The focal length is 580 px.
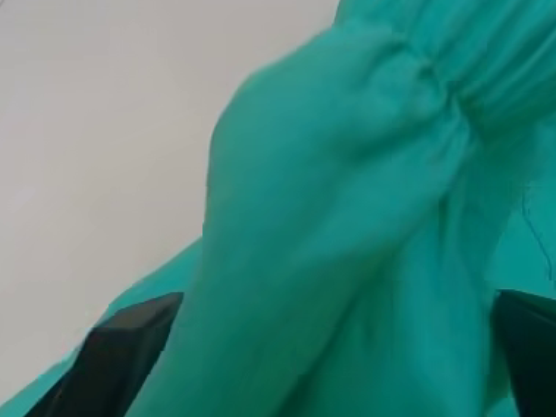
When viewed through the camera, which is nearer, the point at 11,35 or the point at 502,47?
the point at 502,47

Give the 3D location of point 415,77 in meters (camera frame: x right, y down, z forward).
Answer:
(0.017, -0.016, 0.073)

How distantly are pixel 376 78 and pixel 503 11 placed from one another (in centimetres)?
2.0

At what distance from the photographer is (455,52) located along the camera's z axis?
0.244 ft

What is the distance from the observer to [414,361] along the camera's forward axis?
70 mm

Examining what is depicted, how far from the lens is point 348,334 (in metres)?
0.071

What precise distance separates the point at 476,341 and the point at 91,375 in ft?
0.172

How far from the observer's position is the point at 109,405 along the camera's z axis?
64 millimetres

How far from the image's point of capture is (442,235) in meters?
0.076

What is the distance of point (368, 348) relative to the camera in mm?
70

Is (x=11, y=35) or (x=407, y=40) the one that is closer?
(x=407, y=40)

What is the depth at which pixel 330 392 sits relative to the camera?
70 millimetres

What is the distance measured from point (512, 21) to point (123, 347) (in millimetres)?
64

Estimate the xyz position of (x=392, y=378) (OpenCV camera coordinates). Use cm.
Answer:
(1.4, 2.1, 7.0)

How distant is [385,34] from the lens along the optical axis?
0.239 feet

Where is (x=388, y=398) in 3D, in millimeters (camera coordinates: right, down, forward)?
(14, 23, 69)

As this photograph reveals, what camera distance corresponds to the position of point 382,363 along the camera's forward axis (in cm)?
7.0

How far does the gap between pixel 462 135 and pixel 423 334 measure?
0.026 metres

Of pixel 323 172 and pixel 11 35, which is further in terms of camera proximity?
pixel 11 35

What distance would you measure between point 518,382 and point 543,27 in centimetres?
5.0
